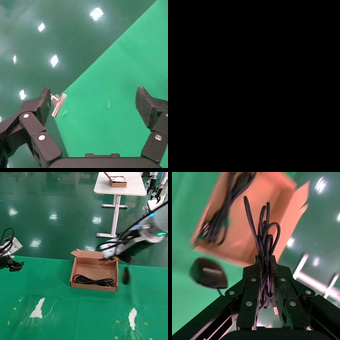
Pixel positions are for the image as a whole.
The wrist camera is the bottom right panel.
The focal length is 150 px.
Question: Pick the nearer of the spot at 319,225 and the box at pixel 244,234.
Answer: the box at pixel 244,234

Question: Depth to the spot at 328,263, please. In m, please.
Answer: about 0.721 m

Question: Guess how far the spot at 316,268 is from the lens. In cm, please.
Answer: about 68.3 cm

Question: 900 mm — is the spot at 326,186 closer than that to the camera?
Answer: yep

